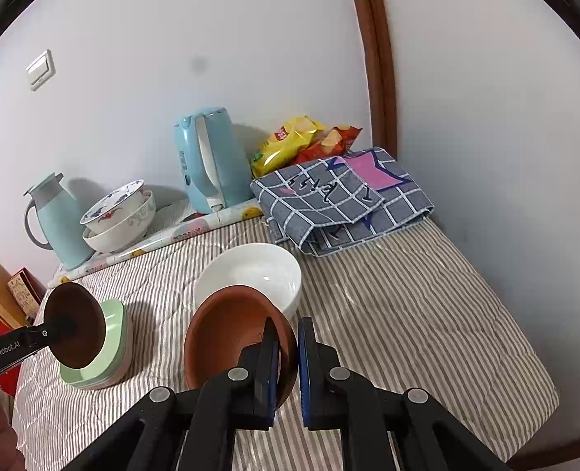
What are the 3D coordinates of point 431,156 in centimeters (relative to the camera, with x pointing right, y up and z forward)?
(31.4, 18.4, 48.6)

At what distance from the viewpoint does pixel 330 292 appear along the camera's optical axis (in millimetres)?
312

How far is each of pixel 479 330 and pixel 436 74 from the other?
457 mm

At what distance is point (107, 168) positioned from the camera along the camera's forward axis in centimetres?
50.6

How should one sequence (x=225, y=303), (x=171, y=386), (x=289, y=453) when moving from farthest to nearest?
1. (x=171, y=386)
2. (x=289, y=453)
3. (x=225, y=303)

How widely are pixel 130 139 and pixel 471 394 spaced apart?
76.6 cm

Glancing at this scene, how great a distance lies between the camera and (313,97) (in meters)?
0.554

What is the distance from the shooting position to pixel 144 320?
0.319 meters

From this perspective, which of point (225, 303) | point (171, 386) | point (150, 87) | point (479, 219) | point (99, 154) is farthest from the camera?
point (99, 154)

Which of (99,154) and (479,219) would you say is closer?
(479,219)

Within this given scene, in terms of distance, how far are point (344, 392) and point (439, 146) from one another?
21.30 inches

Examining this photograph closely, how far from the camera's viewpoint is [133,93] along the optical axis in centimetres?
43.3

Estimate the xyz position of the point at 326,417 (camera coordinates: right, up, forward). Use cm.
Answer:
(1.1, -5.3, 6.0)

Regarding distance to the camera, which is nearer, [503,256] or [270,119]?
[503,256]

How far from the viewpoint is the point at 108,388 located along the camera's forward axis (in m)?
0.230

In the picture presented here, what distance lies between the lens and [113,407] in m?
0.208

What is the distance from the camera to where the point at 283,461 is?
0.531 feet

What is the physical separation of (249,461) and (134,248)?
1.416 ft

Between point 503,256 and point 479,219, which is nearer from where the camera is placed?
point 503,256

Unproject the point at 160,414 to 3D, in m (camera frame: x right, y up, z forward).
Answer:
(-0.037, -0.049, 0.051)

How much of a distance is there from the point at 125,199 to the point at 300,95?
0.453 meters

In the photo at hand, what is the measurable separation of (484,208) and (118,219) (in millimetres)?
706

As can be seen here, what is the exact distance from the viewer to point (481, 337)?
0.216 meters
